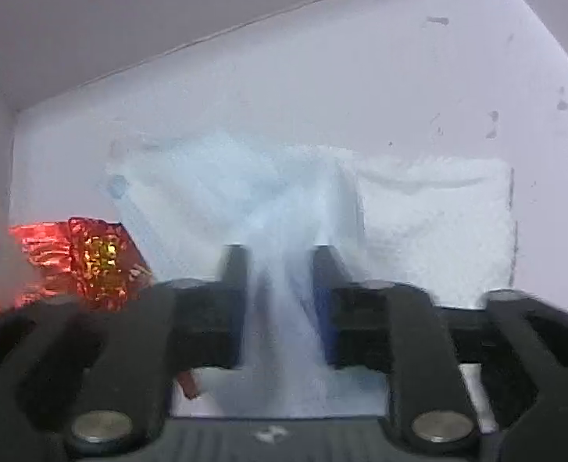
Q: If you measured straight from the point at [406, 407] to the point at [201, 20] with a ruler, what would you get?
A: Around 302mm.
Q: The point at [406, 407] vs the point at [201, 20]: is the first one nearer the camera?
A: Yep
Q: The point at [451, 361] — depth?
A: 82mm, roughly.
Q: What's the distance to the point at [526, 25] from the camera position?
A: 287mm.
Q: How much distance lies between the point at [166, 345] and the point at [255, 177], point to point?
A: The distance is about 106mm.
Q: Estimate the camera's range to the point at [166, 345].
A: Roughly 87mm from the viewpoint.
